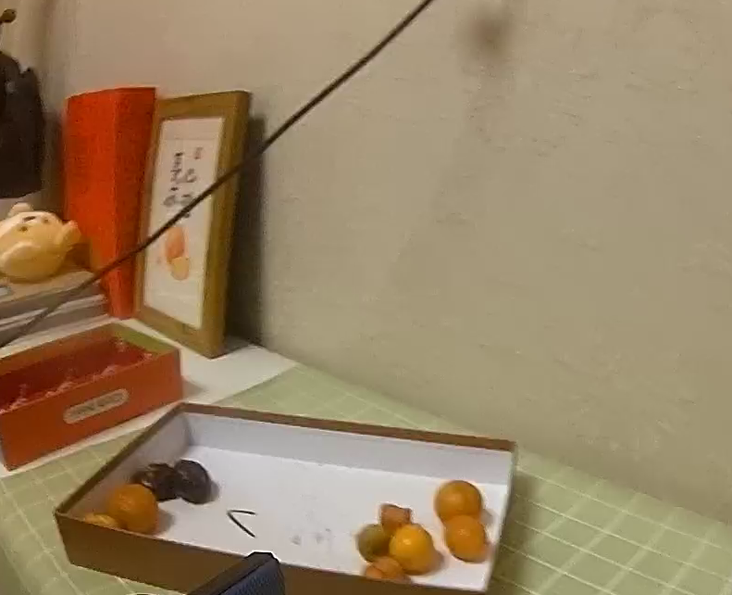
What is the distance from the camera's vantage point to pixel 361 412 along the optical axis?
27.87 inches

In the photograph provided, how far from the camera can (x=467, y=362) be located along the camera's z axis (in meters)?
0.694

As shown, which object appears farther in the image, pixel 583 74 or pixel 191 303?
pixel 191 303

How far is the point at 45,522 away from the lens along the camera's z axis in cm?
51.5

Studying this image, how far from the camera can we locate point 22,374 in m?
0.764

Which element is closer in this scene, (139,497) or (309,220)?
(139,497)

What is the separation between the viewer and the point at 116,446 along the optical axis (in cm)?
65.3

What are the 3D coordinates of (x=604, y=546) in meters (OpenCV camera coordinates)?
(0.176, 0.186, 0.473)

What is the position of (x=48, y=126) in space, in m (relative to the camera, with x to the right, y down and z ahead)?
(-0.763, -0.416, 1.482)

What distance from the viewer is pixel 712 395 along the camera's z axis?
0.509 metres

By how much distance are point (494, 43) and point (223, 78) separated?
45.4cm

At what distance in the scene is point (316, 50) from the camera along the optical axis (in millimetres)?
783

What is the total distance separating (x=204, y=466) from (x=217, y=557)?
0.660 feet

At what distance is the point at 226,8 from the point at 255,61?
0.116m

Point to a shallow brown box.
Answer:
[293,592]

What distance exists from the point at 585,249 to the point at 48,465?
541 millimetres

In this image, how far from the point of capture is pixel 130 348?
832 mm

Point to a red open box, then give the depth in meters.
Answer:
[70,403], 0.651 meters

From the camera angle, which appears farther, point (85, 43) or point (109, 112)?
point (85, 43)
